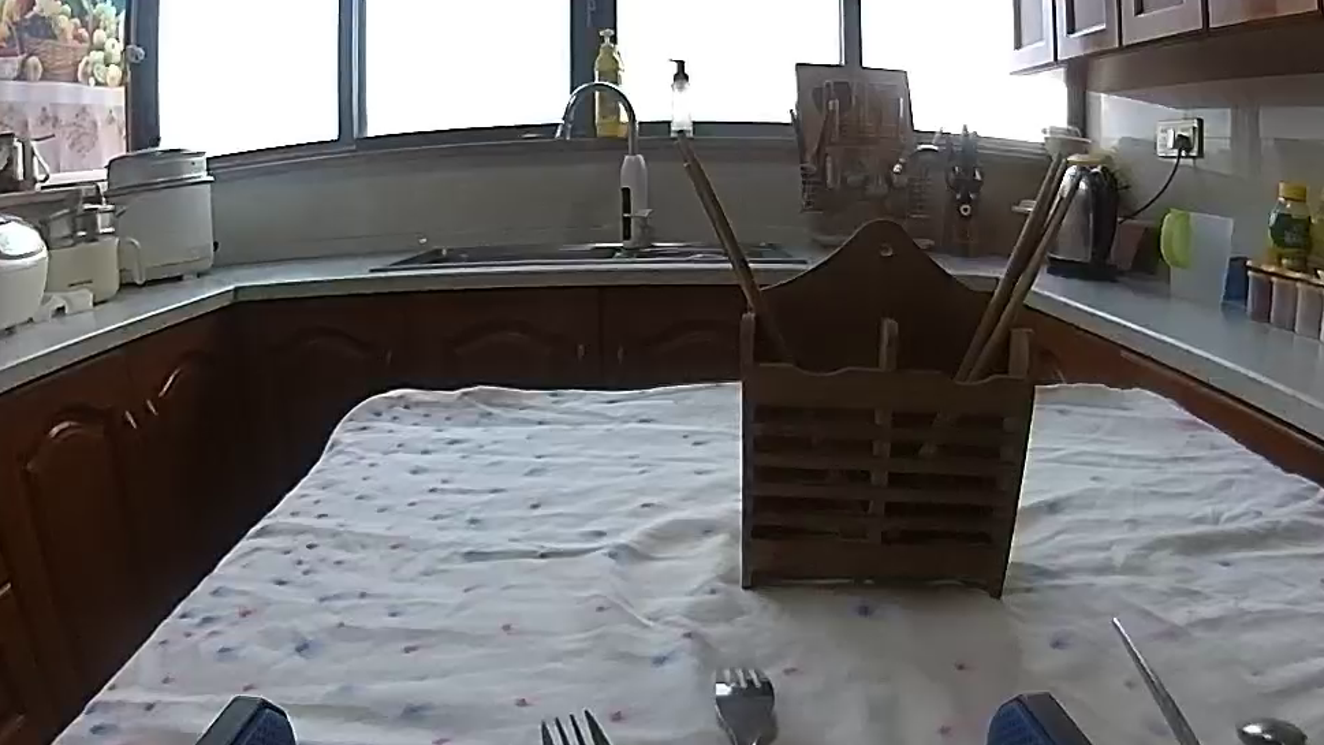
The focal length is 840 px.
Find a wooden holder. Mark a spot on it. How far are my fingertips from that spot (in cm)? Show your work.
Where the fingertips would meet: pixel (639, 677), depth ≈ 13.1 cm
Wooden holder: pixel (851, 490), depth ≈ 41.3 cm
Ahead = object depth - fingertip depth = 41.3 - 13.1 = 28.2 cm
Right of the fingertips ≈ 10.6 cm
Down from the fingertips ≈ -1.9 cm
Straight-line distance = sqrt(ahead^2 + right^2 + down^2) = sqrt(28.2^2 + 10.6^2 + (-1.9)^2) = 30.2 cm
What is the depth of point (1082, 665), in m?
0.345
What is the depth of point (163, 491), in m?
1.235
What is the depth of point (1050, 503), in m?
0.523
